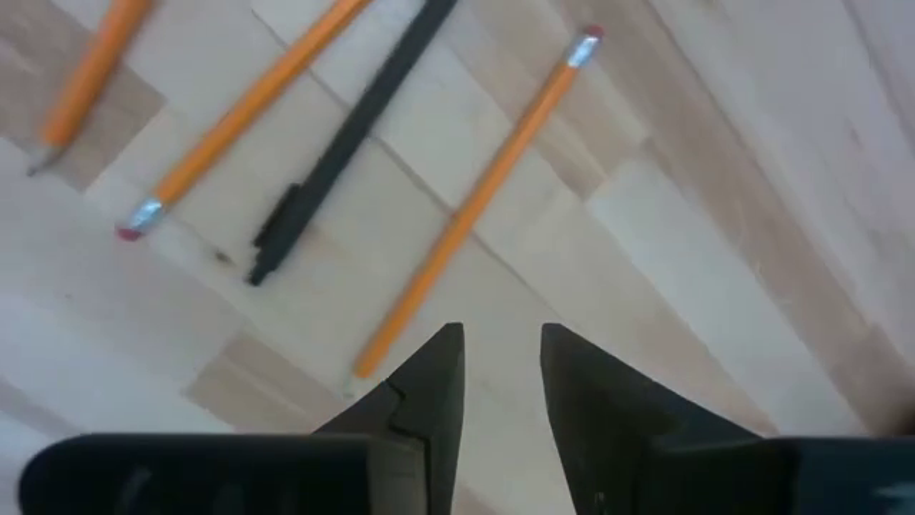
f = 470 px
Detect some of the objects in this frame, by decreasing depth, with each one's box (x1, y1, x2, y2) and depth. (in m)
orange pencil: [353, 26, 603, 379]; 0.190 m
black pen: [247, 0, 456, 286]; 0.178 m
orange pencil: [119, 0, 370, 240]; 0.169 m
orange pencil: [29, 0, 153, 175]; 0.156 m

